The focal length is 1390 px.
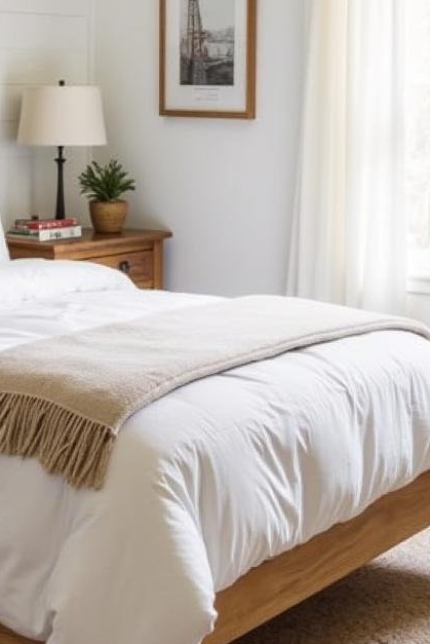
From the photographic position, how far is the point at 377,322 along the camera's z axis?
12.2 ft

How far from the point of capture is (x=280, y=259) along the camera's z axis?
5430 mm

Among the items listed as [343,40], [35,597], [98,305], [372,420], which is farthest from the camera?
[343,40]

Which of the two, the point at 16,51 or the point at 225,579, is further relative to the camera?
the point at 16,51

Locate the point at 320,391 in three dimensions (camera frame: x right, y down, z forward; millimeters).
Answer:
(235, 153, 3176)

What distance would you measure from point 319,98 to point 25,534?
2748 millimetres

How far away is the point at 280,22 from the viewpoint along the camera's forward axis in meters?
5.27

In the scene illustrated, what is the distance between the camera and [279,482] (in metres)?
2.95

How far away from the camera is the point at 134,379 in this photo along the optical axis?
2.89 metres

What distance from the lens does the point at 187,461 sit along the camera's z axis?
273 cm

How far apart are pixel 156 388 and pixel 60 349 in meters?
0.35

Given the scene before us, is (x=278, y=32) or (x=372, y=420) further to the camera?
(x=278, y=32)

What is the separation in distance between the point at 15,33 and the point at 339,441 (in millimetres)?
2880

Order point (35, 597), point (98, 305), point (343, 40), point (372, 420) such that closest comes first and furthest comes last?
point (35, 597)
point (372, 420)
point (98, 305)
point (343, 40)

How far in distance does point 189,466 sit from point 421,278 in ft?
8.25

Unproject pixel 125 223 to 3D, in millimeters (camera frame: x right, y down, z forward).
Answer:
(-375, -413, 5834)

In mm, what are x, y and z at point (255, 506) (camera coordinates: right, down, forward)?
(78, 367, 2861)

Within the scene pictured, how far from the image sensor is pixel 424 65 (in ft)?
16.6

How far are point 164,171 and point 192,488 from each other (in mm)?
3131

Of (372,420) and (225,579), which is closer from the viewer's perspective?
(225,579)

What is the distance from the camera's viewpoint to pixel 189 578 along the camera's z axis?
2605 mm

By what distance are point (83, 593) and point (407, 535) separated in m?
1.26

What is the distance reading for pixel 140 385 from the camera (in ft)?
9.40
